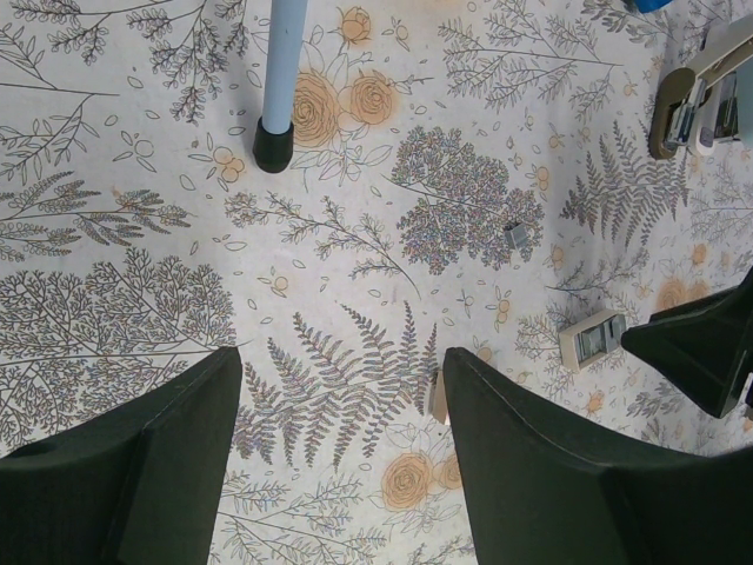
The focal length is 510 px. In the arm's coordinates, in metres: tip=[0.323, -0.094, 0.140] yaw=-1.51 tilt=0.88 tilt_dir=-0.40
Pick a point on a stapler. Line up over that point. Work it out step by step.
Stapler: pixel (739, 41)
Going straight down, the gripper lands at: (230, 299)
Offset right in the image ≈ 0.351 m
Offset up in the image ≈ 0.168 m
Image right, in the arm's axes = (cos(yaw), sin(yaw)) = (cos(-1.51), sin(-1.51)) = (0.061, -0.998)
Image up, in the arm's axes = (-sin(yaw), cos(yaw)) = (0.998, 0.061)
Move = offset right × image right + offset up × image up = 0.351 × (0.061, -0.998) + 0.168 × (0.998, 0.061) = (0.189, -0.340) m
Goal = tip + move = (0.323, -0.094) + (0.189, -0.340) = (0.512, -0.434) m
Distance to move = √(0.189² + (-0.340)²) = 0.389 m
Already lined up (within 0.02 m)? 0.389 ≥ 0.02, so no
